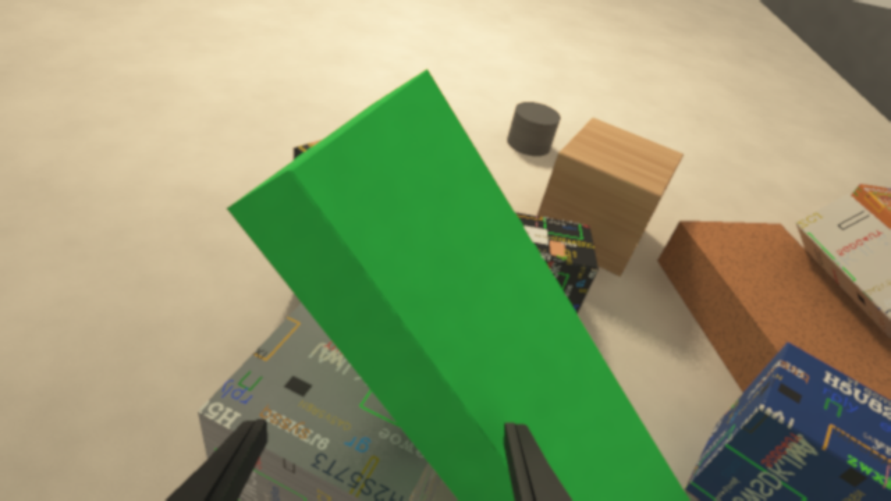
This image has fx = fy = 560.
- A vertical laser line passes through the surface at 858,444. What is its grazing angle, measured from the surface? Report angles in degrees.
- 90 deg
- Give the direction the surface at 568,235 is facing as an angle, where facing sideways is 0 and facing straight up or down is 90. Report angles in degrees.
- 90 deg
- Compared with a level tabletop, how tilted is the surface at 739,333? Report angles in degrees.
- 90 deg
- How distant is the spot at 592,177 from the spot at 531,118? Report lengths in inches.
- 4.8 inches
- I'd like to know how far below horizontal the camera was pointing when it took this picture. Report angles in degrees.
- 40 deg
